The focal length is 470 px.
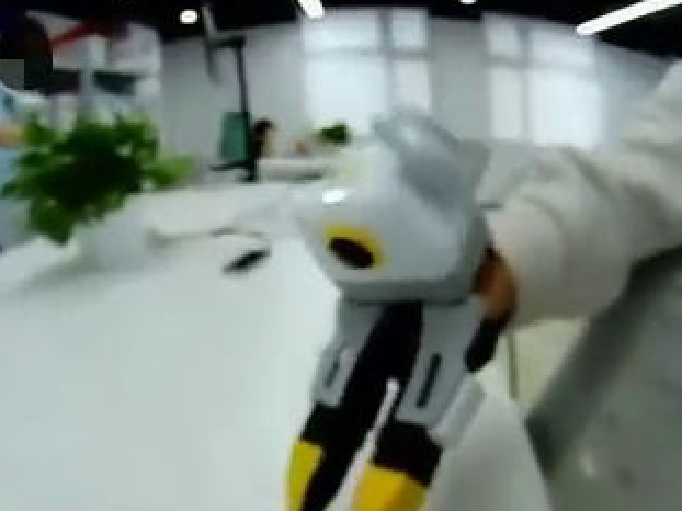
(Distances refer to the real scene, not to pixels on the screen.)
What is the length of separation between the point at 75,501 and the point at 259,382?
0.608 feet

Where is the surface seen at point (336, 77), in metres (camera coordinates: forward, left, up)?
(4.706, -0.013, 1.894)

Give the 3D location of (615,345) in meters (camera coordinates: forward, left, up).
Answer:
(0.291, -0.199, -0.050)

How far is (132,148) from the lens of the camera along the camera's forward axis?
754mm

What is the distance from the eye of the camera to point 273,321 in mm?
512

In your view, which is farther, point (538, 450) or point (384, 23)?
point (384, 23)

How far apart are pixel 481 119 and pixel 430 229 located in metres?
4.930

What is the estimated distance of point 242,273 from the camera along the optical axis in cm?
70.2

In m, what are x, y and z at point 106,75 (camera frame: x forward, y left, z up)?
(3.403, 1.853, 1.639)

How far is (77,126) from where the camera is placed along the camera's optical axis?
0.716 metres

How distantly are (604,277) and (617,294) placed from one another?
0.048 m

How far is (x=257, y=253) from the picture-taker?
0.779 metres

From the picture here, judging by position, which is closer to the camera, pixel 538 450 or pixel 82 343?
pixel 538 450

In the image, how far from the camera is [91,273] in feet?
2.547

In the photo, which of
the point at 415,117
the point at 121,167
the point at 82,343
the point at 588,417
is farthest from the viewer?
the point at 121,167

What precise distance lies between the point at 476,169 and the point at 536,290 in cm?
9.0

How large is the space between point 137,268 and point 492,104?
15.263 feet

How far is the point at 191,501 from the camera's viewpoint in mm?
240

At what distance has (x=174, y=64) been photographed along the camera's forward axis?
4459 millimetres

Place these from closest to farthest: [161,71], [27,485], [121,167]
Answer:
[27,485] < [121,167] < [161,71]

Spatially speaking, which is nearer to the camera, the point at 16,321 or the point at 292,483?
the point at 292,483

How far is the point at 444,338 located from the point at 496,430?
15.4 cm

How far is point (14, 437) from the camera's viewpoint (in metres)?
0.292
